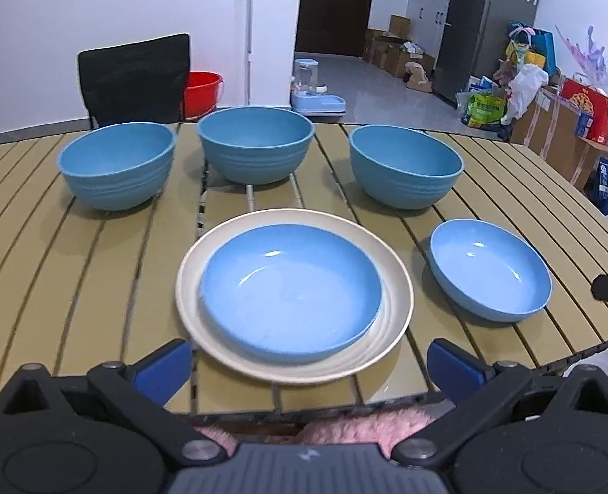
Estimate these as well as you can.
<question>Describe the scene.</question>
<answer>Several blue bowls and dishes and a cream plate are set out on a tan slatted table, with a robot gripper in the foreground. Behind the table are a black chair, a red bucket and a room with boxes and assorted items on the right.</answer>
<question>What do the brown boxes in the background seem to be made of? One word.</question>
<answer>Cardboard</answer>
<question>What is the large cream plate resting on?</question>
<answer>The slatted table.</answer>
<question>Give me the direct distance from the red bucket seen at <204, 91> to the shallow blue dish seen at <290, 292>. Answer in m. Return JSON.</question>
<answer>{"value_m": 1.481}</answer>
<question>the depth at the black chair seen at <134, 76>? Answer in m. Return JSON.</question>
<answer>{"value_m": 0.940}</answer>
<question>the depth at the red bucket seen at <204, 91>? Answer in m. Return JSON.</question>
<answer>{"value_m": 1.523}</answer>
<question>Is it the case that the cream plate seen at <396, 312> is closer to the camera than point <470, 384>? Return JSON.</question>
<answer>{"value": false}</answer>
